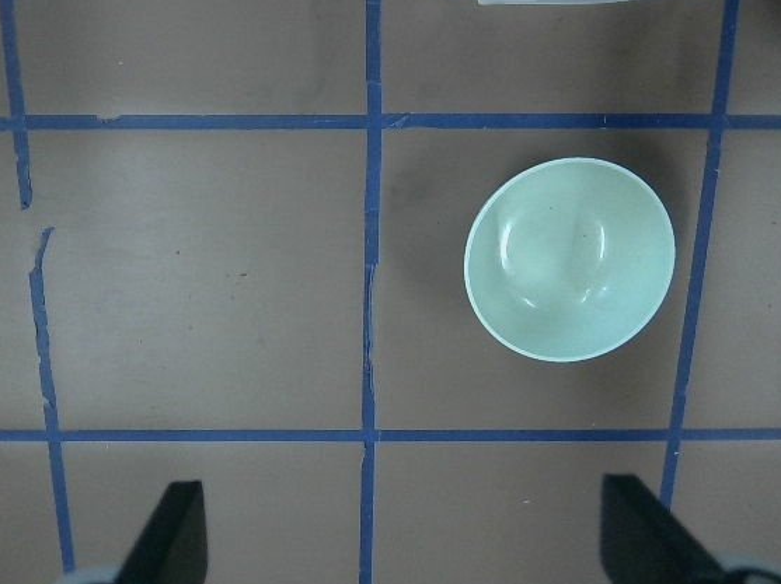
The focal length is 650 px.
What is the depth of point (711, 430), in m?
0.50
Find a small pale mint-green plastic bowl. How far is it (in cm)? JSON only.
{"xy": [569, 247], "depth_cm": 46.2}
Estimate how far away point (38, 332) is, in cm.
48.3
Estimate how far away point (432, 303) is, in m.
0.48
